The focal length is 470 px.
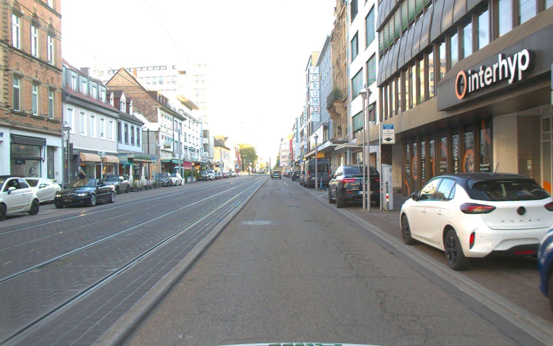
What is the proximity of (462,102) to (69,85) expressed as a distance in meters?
35.1

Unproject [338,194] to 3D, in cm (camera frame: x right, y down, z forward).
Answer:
(235, 96, 1911)

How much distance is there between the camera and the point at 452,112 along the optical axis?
14086mm

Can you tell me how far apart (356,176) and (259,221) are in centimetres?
592

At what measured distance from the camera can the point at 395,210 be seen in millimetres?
17332

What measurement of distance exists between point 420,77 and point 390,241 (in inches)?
549

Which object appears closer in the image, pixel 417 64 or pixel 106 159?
pixel 417 64

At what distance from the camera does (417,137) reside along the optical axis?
22.4 meters

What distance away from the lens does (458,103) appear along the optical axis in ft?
42.7

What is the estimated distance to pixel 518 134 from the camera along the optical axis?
14.5m

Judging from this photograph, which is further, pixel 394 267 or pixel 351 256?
pixel 351 256

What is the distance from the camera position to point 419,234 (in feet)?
30.1

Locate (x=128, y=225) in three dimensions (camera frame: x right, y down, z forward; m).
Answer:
(-4.25, 1.48, 12.96)

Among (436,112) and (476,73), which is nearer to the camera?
(476,73)

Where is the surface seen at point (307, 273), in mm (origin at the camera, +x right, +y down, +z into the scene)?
(402, 1504, 7099)

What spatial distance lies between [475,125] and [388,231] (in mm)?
6433

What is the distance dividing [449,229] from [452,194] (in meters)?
0.57

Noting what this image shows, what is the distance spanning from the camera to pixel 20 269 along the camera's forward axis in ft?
23.9

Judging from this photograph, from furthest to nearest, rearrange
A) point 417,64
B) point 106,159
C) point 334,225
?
point 106,159, point 417,64, point 334,225

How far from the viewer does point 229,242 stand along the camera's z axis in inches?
401

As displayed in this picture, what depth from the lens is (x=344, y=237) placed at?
10862 mm

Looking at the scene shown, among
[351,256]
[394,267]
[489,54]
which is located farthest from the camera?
[489,54]

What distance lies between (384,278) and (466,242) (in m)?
1.35
